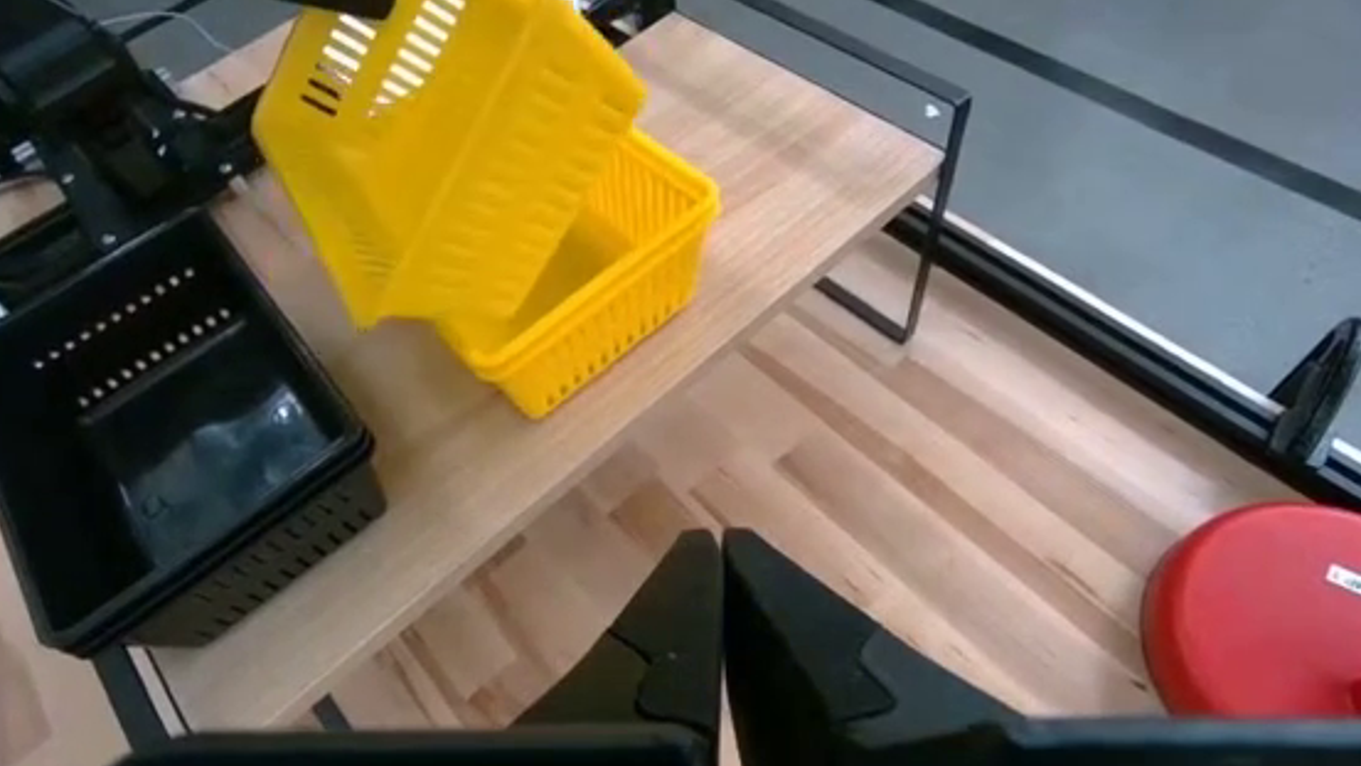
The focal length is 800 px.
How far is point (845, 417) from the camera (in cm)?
48.8
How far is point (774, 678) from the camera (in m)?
0.077
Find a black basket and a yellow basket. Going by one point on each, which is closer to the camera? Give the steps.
Black basket: at (171, 437), depth ≈ 33.8 cm
Yellow basket: at (618, 279), depth ≈ 29.4 cm
Comparison: 29.4 < 33.8
Closer to the camera: yellow basket
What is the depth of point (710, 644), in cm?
7.2
